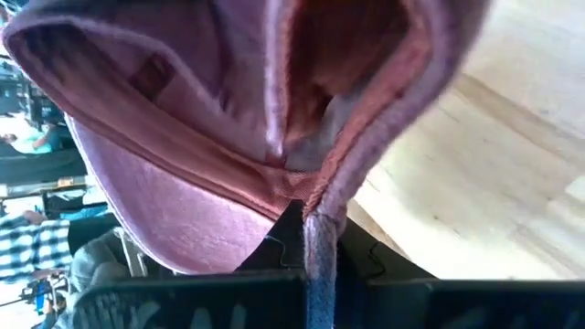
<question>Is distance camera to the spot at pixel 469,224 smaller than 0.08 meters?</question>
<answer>No.</answer>
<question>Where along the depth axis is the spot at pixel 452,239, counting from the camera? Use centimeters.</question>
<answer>15.9</answer>
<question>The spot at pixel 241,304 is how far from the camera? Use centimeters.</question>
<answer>3.5</answer>
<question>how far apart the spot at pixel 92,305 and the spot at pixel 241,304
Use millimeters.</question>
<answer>18</answer>
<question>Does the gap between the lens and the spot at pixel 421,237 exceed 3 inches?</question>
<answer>Yes.</answer>
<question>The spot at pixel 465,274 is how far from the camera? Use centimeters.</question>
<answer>15.6</answer>
